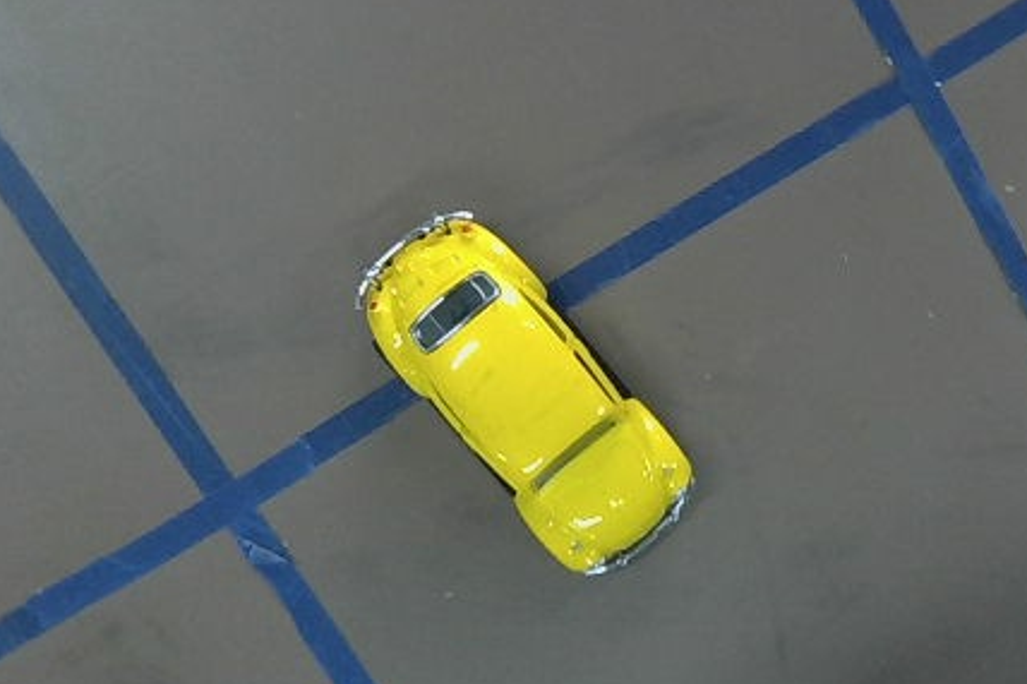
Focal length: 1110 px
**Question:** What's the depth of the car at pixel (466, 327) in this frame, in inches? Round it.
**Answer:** 12 in

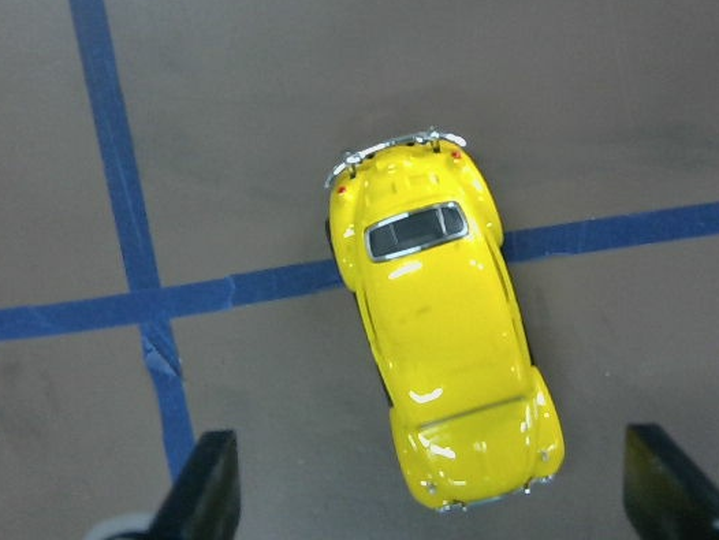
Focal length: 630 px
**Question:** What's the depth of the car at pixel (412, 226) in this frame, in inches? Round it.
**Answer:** 6 in

